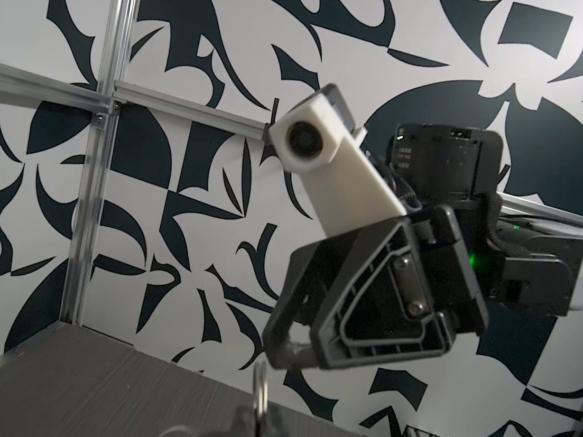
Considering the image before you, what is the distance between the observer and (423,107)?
25.37 inches

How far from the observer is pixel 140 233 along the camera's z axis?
0.699 meters

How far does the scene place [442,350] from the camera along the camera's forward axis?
0.179 meters

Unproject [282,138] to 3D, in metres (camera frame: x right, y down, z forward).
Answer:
(-0.006, -0.041, 0.197)

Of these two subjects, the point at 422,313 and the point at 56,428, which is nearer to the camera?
the point at 422,313

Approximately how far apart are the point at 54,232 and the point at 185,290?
26.9 cm

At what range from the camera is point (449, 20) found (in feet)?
2.045

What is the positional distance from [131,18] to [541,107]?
2.396ft

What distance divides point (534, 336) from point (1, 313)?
93.4 cm

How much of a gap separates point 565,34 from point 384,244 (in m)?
0.658

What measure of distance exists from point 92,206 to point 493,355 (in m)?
0.819

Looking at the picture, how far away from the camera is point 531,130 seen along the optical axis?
64.2 centimetres

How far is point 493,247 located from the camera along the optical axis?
0.869 ft

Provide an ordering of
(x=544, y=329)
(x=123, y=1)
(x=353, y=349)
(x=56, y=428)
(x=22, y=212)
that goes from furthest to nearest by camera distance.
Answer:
(x=544, y=329), (x=123, y=1), (x=22, y=212), (x=56, y=428), (x=353, y=349)

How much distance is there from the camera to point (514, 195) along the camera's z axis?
0.657 meters

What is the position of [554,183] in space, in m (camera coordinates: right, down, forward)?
(0.439, -0.055, 0.651)

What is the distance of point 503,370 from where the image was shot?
2.307ft

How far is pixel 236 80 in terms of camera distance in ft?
2.138

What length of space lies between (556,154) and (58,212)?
87.9cm

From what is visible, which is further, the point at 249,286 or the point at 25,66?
the point at 249,286

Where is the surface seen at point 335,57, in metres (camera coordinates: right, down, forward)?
(0.073, -0.263, 0.639)

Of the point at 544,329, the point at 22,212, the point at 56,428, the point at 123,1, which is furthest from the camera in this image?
the point at 544,329

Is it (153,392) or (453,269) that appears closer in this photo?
(453,269)
